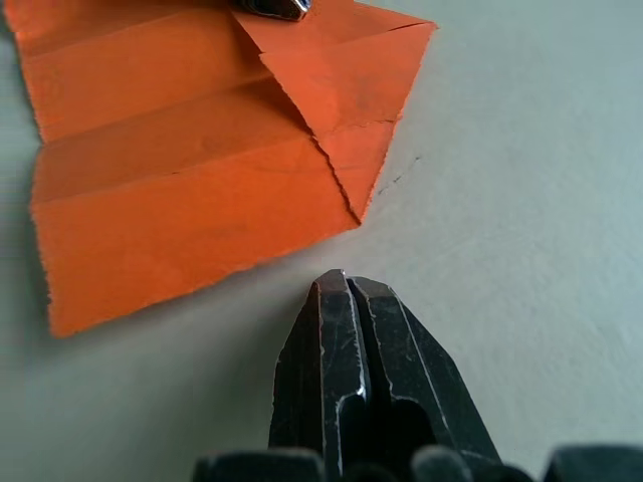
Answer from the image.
Operator: What's the range from the camera to point (548, 272)?
A. 11.2cm B. 6.1cm
Robot: A
Operator: hey which is further back, point (346, 264) or point (227, 77)
A. point (346, 264) B. point (227, 77)
Robot: B
Operator: Point (265, 314) and point (290, 347): which one is nearer to the camera?
A. point (290, 347) B. point (265, 314)
Robot: A
Operator: distance from point (510, 63) to point (290, 347)?
A. 25.3cm B. 14.2cm C. 44.8cm
Robot: B
Operator: Camera distance of point (510, 63)?
A. 15.1cm B. 26.7cm
Robot: A
Operator: please estimate depth for point (456, 85)
A. 14.4cm B. 7.5cm C. 3.9cm
Robot: A
